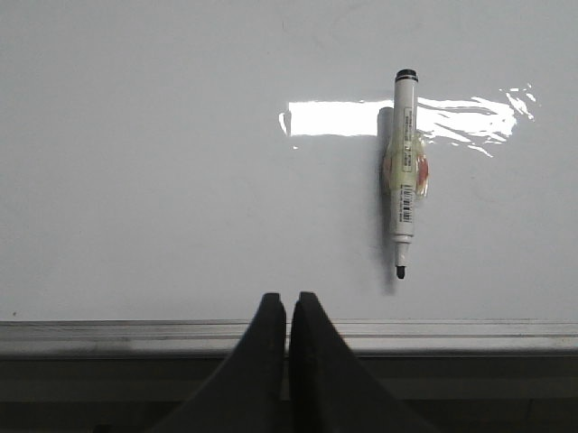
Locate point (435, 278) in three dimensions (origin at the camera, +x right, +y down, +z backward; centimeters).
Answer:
(9.4, 5.1, -28.7)

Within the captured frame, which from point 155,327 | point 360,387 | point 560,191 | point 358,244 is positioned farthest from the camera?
point 560,191

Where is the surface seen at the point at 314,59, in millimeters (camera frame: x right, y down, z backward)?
(18, -101, -324)

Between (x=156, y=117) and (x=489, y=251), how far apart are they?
0.783ft

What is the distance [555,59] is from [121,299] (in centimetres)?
35.1

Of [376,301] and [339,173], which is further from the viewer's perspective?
[339,173]

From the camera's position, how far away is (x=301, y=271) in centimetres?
28.1

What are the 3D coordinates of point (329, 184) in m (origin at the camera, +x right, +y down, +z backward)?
(0.027, -0.009, -0.298)

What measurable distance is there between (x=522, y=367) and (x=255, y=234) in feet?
0.620

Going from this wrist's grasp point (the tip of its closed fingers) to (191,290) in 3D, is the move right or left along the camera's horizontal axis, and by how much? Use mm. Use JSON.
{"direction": "left", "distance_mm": 60}

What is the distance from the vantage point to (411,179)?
284mm

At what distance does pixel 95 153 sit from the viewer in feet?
0.955

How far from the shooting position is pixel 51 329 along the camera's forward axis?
259 millimetres

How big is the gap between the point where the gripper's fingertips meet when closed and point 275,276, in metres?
0.164

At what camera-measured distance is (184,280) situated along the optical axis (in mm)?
274

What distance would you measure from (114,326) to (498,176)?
268 millimetres

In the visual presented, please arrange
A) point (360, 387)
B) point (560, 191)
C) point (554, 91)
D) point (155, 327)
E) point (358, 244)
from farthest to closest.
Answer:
1. point (554, 91)
2. point (560, 191)
3. point (358, 244)
4. point (155, 327)
5. point (360, 387)

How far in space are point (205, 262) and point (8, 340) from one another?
0.384 ft

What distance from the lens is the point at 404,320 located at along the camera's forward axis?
11.01 inches

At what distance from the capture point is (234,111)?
308mm

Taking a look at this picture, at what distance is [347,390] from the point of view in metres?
0.072

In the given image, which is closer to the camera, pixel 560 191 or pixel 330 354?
pixel 330 354

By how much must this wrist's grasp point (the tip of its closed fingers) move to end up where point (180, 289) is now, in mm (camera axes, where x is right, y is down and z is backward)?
(-66, 22, -156)

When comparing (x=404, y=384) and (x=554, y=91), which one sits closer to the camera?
(x=404, y=384)

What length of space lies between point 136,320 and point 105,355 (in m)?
0.024

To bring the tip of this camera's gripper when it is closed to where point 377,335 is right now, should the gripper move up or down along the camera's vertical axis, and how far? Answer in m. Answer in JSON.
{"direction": "down", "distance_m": 0.050}

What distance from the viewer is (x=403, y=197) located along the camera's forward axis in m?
0.278
